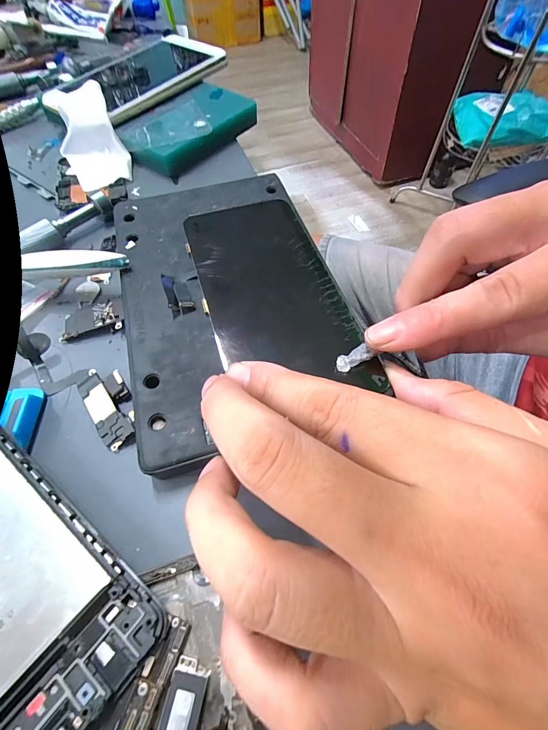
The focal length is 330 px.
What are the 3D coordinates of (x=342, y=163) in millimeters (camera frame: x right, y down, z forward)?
(314, -926, 1532)

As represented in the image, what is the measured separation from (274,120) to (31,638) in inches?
86.77

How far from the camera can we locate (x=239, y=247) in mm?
191

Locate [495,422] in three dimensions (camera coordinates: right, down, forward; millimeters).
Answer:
(77, 20, 116)

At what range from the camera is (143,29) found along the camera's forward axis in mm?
423

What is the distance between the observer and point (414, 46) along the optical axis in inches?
40.69

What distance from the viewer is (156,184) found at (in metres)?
0.25

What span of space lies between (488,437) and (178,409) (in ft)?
0.36

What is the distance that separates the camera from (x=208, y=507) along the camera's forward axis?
0.10m

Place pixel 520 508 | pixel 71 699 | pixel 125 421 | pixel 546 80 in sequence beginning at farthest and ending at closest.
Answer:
pixel 546 80 → pixel 125 421 → pixel 71 699 → pixel 520 508

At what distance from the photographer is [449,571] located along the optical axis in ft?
0.24

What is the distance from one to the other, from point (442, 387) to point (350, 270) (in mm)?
363

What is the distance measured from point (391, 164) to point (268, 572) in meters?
1.63

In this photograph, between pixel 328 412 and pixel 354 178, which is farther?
pixel 354 178

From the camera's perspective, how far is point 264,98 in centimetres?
196.0

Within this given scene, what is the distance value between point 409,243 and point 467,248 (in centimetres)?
124.5

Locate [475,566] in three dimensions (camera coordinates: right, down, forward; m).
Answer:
(0.043, 0.043, 0.070)

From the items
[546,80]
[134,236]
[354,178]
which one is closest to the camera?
[134,236]

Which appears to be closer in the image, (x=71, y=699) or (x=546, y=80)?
(x=71, y=699)

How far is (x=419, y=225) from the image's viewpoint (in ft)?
4.15

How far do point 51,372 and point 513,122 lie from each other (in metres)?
1.35

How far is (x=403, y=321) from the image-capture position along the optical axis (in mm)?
140

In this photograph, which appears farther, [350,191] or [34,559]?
[350,191]
